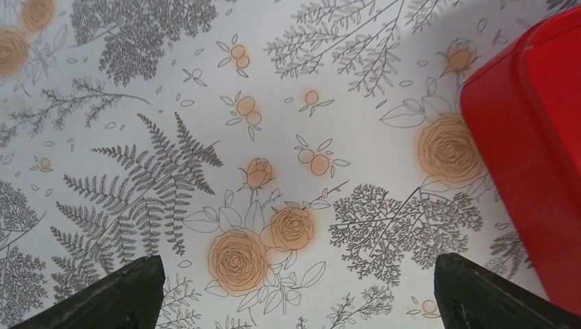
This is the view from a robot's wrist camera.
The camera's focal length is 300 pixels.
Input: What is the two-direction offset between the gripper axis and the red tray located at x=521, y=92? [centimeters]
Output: Right by 8.9 cm / up by 4.8 cm
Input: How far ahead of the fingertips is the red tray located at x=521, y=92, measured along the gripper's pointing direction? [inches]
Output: 1.9 in
